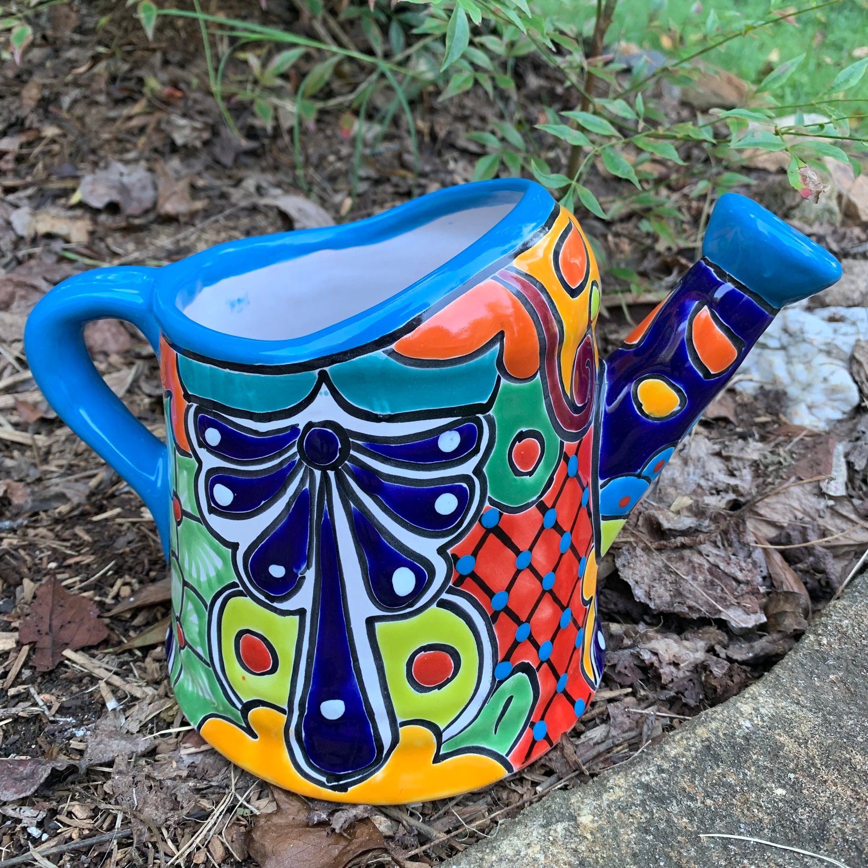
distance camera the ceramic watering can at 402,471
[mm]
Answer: 445 mm
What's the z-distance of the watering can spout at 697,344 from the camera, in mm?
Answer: 488 mm
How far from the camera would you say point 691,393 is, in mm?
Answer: 498 mm
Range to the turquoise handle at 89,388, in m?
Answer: 0.53 m
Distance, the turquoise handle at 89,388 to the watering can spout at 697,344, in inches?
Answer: 9 in
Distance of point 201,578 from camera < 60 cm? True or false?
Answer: true
